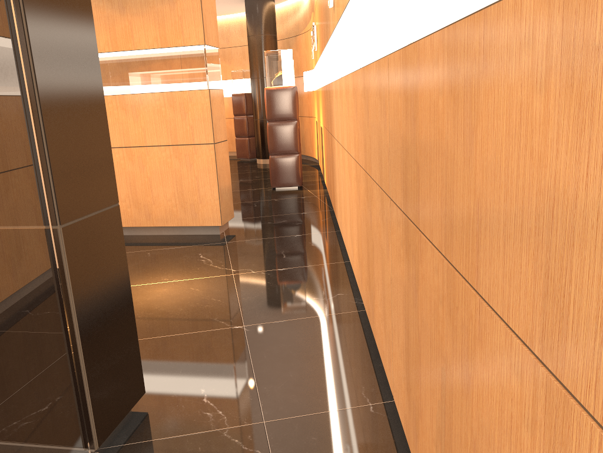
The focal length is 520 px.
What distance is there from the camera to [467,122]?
1006mm

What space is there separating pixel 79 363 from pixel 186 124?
3.55 m

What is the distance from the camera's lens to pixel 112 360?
2107 millimetres

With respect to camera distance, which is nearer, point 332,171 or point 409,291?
point 409,291

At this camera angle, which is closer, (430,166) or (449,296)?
(449,296)

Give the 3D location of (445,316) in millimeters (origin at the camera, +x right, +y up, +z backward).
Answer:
(345, -215, -1250)

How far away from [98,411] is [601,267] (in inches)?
76.1

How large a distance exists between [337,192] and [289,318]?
1975 mm

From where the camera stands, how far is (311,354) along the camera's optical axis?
277cm

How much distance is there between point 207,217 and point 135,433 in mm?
3286

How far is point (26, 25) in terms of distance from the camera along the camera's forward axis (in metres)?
1.65

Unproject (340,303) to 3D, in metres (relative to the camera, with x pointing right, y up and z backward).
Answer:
(0.26, -0.50, -3.42)

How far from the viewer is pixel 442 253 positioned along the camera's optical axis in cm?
125

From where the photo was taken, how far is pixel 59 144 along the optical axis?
179cm

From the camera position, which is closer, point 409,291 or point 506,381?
point 506,381

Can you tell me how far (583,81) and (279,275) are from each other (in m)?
3.52

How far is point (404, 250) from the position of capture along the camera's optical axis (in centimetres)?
173

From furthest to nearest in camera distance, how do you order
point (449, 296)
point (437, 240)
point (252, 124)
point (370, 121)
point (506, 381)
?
1. point (252, 124)
2. point (370, 121)
3. point (437, 240)
4. point (449, 296)
5. point (506, 381)

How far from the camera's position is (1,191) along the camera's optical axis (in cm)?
151

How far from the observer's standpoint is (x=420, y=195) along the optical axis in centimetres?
145

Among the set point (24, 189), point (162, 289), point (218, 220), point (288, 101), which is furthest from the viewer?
point (288, 101)

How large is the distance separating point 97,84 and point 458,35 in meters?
1.49

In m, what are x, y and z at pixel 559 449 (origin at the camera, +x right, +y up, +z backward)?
(0.35, -0.30, -0.70)
